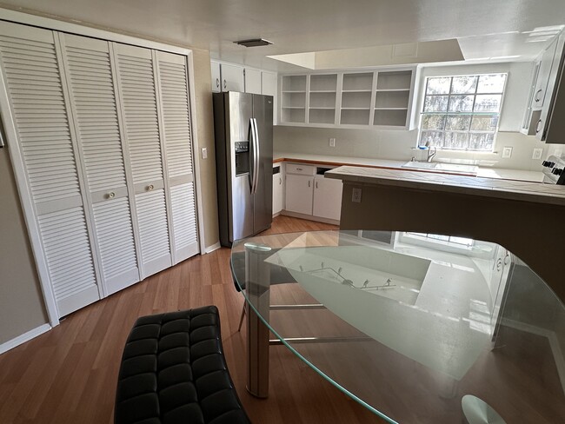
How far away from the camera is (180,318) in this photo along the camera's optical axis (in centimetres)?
163

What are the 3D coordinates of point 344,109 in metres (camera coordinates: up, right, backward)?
(1.50, 0.91, -4.55)

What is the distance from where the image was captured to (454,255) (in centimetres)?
182

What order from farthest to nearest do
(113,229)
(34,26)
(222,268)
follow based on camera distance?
(222,268)
(113,229)
(34,26)

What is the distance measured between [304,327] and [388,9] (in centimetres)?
174

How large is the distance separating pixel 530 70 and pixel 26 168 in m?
4.85

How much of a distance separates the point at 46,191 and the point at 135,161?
0.70 meters

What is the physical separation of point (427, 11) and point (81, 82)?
7.58 feet

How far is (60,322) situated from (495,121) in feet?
16.1

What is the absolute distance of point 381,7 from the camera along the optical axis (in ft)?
5.55

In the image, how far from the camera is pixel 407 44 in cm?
390

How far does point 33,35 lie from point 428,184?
104 inches

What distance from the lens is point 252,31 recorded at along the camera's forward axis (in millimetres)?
2250

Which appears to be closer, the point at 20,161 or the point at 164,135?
the point at 20,161

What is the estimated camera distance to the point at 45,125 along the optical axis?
2.06 meters

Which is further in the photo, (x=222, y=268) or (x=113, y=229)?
(x=222, y=268)

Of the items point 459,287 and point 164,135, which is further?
point 164,135

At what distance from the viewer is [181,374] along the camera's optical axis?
4.17ft

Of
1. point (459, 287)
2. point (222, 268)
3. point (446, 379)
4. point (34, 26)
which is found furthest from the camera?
point (222, 268)

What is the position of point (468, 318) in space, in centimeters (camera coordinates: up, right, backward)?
(-43, 76, -126)

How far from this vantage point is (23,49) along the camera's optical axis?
75.2 inches

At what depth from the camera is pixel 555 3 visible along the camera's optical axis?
1.61 m

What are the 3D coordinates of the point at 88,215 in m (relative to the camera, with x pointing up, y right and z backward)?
(-0.03, -1.50, -2.38)
